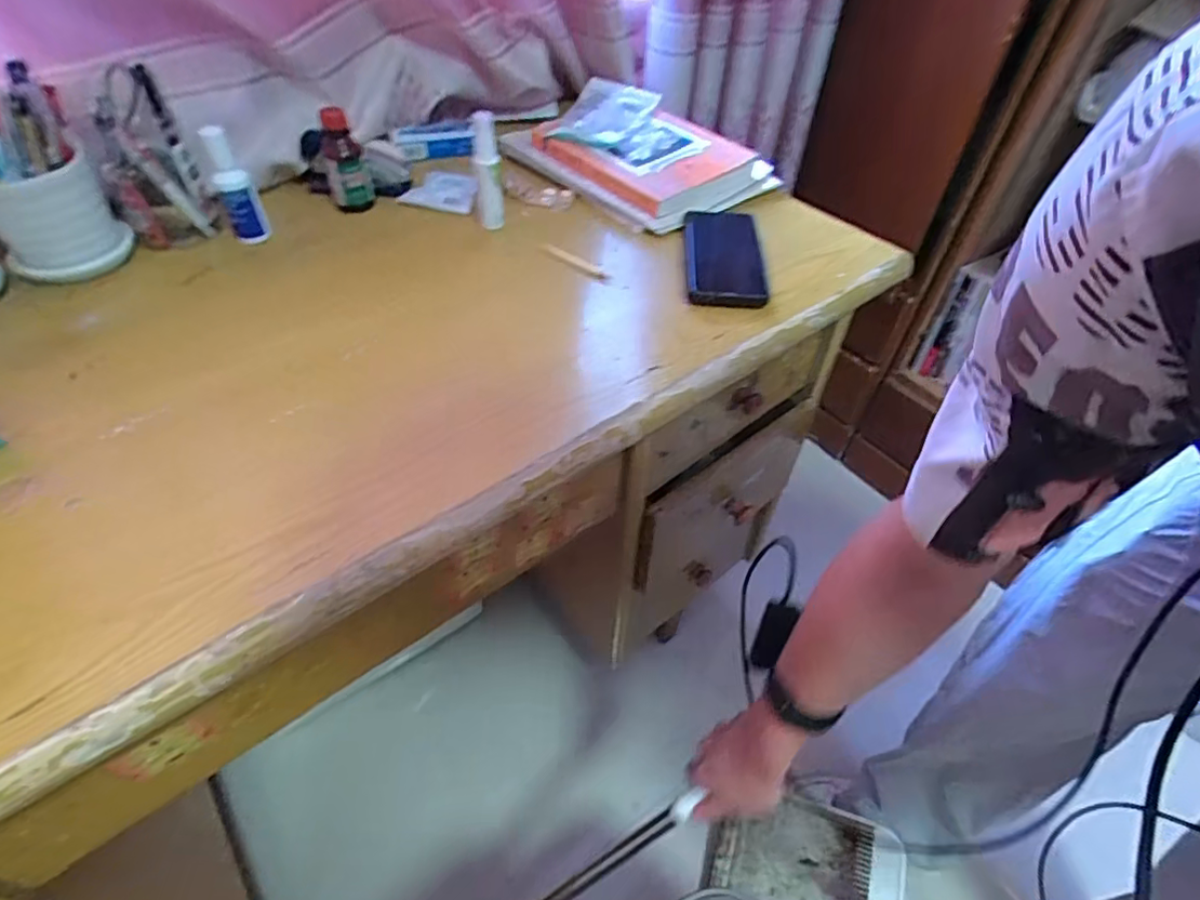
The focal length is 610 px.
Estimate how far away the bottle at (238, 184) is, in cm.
61.4
